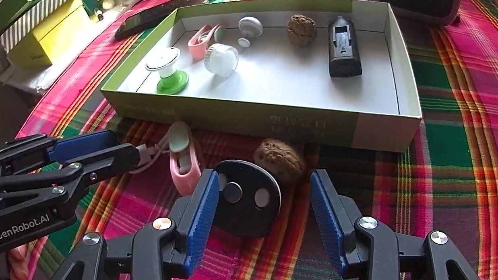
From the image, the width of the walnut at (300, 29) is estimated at 1.1 in.
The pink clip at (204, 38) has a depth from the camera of 9.4 in.
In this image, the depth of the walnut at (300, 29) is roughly 8.3 in.
